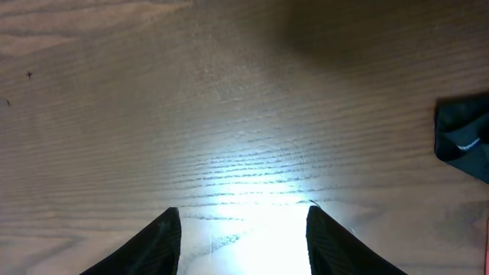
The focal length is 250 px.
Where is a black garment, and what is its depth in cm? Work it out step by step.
Pixel: (462, 113)
Endpoints: (461, 98), (461, 169)
Apparent span = 169 - 98 = 71 px
Physical span: about 4.8 cm
Distance = focal length * physical span / apparent span = 250 * 4.8 / 71 = 16.9 cm
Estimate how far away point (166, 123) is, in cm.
20.6
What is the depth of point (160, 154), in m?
0.21
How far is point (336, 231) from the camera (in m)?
0.07
